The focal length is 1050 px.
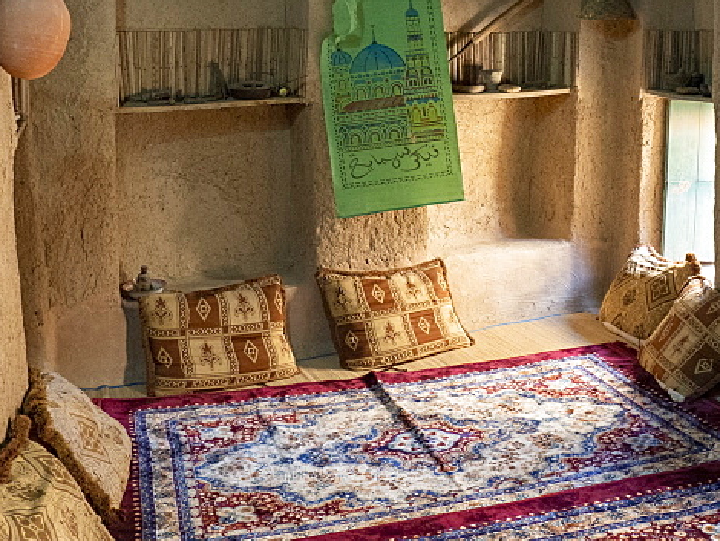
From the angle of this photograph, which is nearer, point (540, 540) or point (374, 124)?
point (540, 540)

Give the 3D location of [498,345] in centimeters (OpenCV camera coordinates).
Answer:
(76, 41, 575)

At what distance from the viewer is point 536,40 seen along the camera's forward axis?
20.3 ft

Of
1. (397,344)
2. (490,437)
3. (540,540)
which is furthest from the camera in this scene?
(397,344)

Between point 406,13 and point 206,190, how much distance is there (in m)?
1.48

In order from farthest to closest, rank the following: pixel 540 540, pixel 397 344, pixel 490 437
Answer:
1. pixel 397 344
2. pixel 490 437
3. pixel 540 540

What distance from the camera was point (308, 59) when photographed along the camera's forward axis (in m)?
5.46

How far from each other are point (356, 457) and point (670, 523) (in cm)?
131

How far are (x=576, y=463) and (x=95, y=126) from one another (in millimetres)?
2739

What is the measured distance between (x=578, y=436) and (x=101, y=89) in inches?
108

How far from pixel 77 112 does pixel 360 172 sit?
1424 mm

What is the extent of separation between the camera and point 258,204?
602 cm

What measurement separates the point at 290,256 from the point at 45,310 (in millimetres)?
1418

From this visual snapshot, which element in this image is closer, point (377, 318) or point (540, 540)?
point (540, 540)

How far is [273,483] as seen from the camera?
4269mm

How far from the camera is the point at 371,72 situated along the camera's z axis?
18.1 feet

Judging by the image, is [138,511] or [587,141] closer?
[138,511]

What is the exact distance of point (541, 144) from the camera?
640cm

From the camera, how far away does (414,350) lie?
5484 mm

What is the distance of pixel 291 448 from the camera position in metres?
4.57

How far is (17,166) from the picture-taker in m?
4.93

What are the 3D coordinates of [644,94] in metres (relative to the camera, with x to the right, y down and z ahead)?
(1.63, -1.01, 5.81)

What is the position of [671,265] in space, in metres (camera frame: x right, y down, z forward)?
(1.70, -0.02, 5.62)
